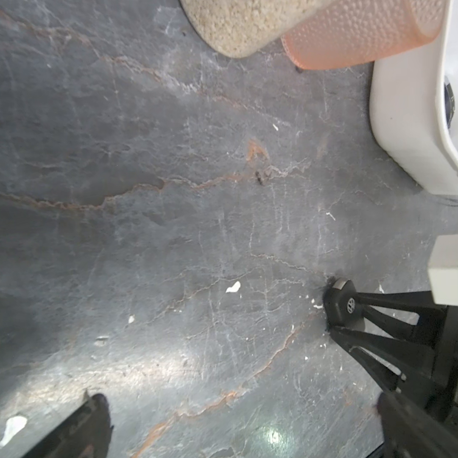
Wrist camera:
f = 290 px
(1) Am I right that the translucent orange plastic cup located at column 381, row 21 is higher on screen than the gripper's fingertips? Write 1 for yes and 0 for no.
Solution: 1
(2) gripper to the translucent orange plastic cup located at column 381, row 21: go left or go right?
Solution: right
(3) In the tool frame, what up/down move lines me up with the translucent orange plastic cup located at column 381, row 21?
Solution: up by 11.7 cm
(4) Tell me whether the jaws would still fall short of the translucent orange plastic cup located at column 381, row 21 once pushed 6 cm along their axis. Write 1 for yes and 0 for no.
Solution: 1
